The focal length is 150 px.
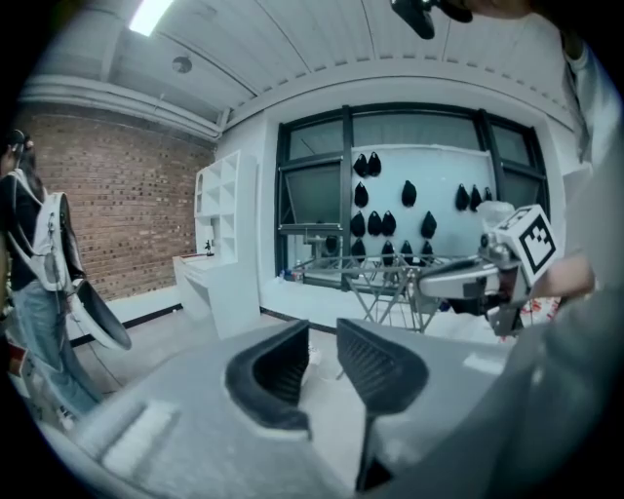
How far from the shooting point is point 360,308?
1.269 meters

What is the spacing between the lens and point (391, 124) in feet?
4.366

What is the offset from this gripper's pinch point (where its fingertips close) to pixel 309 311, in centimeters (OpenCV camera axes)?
(-11.2, 63.5, 135.2)

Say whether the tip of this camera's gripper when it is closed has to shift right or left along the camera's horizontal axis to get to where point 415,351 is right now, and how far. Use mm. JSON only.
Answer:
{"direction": "right", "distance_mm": 33}

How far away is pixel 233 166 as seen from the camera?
135.5 cm

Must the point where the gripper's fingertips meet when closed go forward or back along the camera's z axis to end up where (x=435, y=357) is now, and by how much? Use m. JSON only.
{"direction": "back", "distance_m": 0.066}

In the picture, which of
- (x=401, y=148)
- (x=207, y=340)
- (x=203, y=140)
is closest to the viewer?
(x=207, y=340)

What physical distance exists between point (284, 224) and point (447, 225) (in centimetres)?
182.0

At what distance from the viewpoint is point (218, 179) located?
4.744 feet

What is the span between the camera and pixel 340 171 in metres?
1.445

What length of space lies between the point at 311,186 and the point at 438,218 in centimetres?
147.8

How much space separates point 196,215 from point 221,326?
1.440 metres

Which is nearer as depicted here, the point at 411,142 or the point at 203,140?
the point at 411,142

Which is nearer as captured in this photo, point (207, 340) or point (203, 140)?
point (207, 340)

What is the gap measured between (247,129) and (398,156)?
196.4 cm

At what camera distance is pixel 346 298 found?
1450mm

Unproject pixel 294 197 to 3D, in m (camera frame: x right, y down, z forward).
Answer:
(-0.332, -0.656, 1.929)

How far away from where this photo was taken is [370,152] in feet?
4.620

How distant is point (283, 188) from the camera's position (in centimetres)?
182.1

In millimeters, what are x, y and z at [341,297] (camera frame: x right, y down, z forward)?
(231, 542, 1473)

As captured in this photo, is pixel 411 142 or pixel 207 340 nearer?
pixel 207 340

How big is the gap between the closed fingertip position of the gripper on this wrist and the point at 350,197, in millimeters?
1482

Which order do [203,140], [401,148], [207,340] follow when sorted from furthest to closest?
[203,140] > [401,148] > [207,340]

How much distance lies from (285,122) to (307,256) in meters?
1.916

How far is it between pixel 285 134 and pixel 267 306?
7.635ft

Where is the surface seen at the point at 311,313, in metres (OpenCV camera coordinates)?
(-0.083, 0.708, 1.457)

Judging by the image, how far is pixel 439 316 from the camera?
1.024 metres
